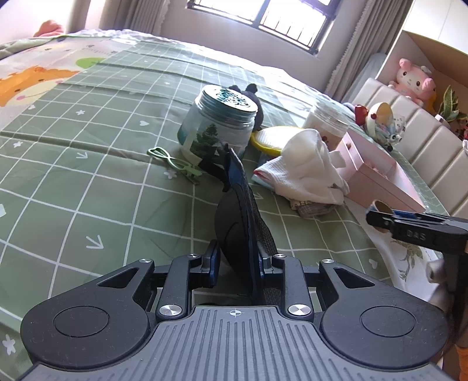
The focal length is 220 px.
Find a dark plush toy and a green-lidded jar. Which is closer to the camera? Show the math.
Dark plush toy: at (251, 89), depth ≈ 32.3 cm
Green-lidded jar: at (220, 117), depth ≈ 21.0 cm
Compare the depths: 21.0 < 32.3
Closer to the camera: green-lidded jar
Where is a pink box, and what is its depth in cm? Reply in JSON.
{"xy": [368, 185], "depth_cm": 31.4}
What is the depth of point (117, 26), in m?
1.328
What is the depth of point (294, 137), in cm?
26.1
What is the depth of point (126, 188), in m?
0.181
